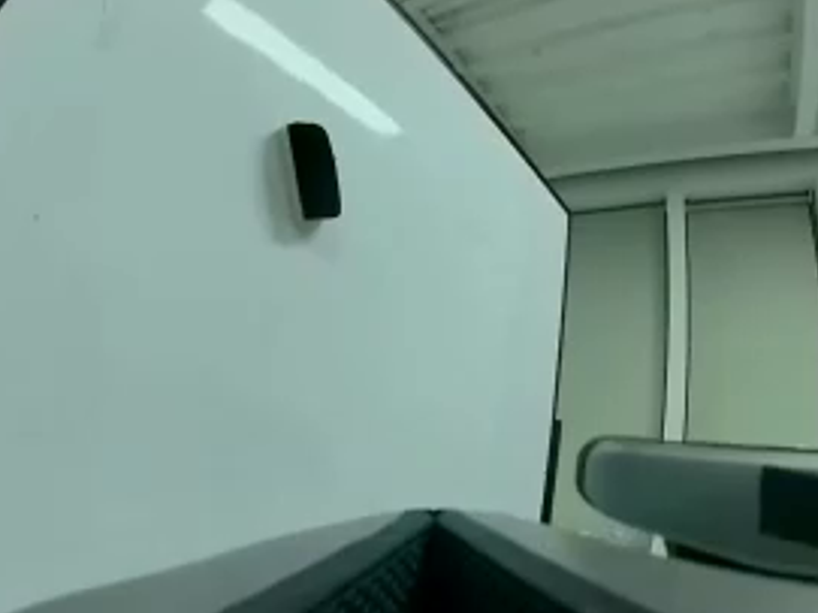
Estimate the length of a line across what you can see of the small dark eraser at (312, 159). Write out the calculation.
True size: about 10.0 cm
Edges: (307, 123), (322, 218)
Apparent size = sqrt((322 - 307)^2 + (218 - 123)^2) = 96 px
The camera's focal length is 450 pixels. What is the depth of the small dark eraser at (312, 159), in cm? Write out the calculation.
Depth = focal length * true size / apparent size = 450 * 10.0 / 96 = 46.9 cm
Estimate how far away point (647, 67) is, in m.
1.89
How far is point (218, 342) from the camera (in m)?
0.39
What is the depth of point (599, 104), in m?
2.20
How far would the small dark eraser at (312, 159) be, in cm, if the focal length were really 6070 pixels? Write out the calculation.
Depth = focal length * true size / apparent size = 6070 * 10.0 / 96 = 632.3 cm
